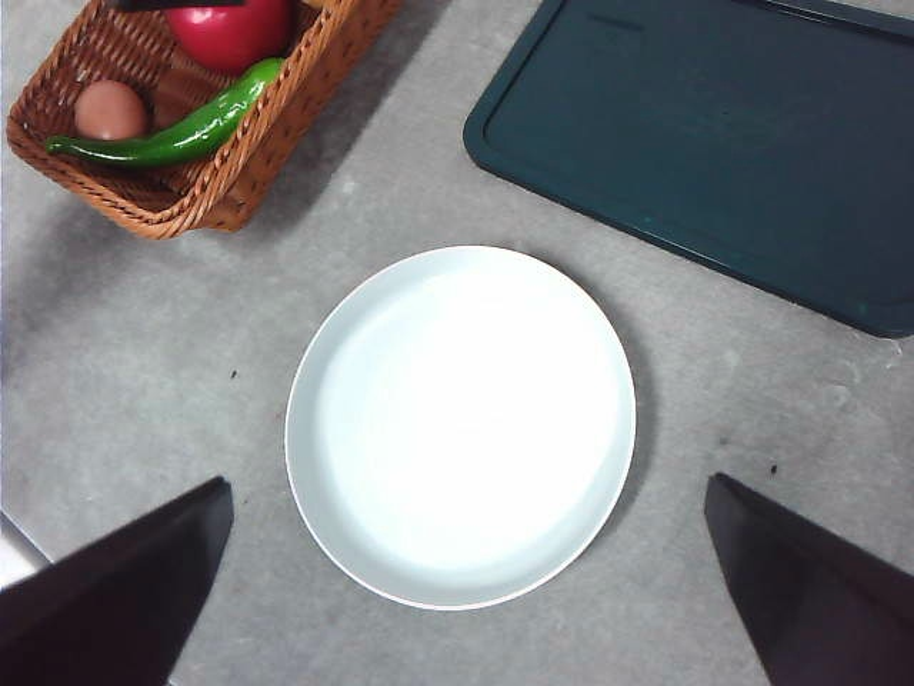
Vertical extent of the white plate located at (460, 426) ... 0.016 m.
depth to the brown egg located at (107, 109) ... 0.425 m.
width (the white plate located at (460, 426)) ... 0.184 m.
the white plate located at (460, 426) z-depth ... 0.338 m.
